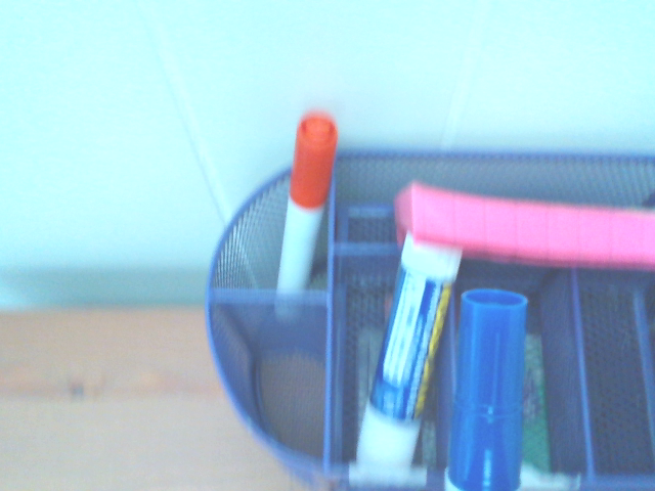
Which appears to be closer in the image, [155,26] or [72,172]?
[155,26]

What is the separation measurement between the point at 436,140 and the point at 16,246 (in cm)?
23.3

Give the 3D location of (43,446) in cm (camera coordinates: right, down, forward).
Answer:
(-14.4, 10.5, 31.7)

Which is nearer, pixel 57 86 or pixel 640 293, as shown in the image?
pixel 57 86

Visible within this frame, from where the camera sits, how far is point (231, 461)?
0.311 meters

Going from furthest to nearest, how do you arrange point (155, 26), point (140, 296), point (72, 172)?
point (140, 296) → point (72, 172) → point (155, 26)

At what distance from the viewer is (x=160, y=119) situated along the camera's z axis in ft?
0.808

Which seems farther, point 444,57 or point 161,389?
point 161,389

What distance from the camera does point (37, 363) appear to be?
33.5cm

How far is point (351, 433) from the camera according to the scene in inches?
11.86

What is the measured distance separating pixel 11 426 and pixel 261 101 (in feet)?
0.717

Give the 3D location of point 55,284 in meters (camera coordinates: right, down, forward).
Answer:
(-0.168, 0.028, 0.385)

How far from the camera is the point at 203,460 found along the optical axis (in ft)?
1.021

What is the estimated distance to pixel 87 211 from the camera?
0.309 m

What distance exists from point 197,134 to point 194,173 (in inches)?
1.12

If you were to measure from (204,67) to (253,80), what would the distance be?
18 millimetres

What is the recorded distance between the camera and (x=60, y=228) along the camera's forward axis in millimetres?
324

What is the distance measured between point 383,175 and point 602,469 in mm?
169

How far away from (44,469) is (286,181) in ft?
0.622

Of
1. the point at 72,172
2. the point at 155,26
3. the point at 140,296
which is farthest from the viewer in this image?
the point at 140,296

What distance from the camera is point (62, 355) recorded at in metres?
0.336

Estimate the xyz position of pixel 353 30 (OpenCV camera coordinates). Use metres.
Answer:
(0.008, -0.070, 0.207)

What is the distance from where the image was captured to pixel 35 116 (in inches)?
9.62
